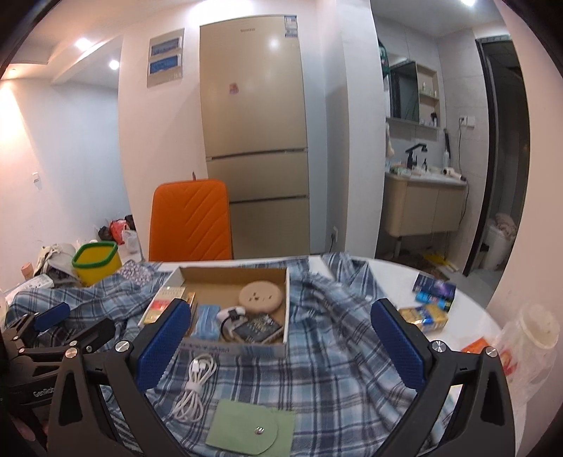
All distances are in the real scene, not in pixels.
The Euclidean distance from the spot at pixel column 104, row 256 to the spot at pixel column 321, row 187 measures 1.48 meters.
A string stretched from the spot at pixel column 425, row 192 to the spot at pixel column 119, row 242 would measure 3.32 meters.
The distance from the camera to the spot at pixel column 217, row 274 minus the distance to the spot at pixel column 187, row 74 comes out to -0.72 meters.
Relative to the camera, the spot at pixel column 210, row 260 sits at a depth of 0.70 meters.
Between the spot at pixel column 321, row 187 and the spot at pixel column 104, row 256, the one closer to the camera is the spot at pixel column 104, row 256.
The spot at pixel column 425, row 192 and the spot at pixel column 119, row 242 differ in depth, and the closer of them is the spot at pixel column 425, row 192.
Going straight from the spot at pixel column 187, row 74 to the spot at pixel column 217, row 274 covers 1.57 meters.
